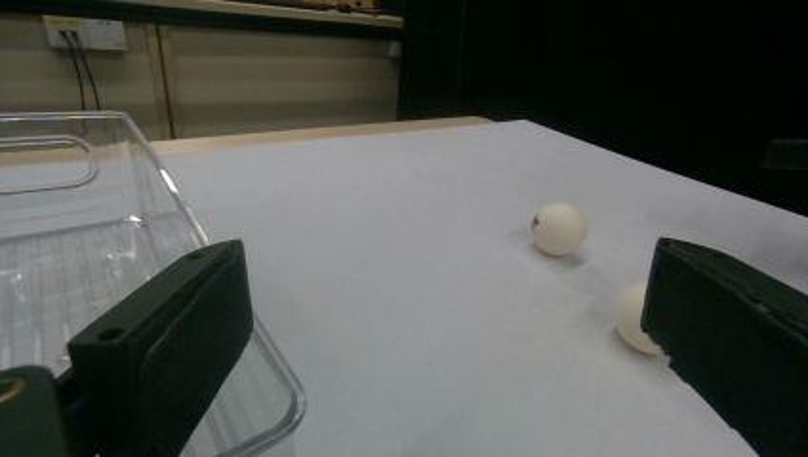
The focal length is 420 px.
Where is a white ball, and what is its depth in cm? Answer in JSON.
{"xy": [559, 221], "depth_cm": 29.8}
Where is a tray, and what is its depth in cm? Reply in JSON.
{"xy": [100, 223], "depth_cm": 27.2}
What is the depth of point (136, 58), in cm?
124.0
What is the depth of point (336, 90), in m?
1.677
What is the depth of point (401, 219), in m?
0.337
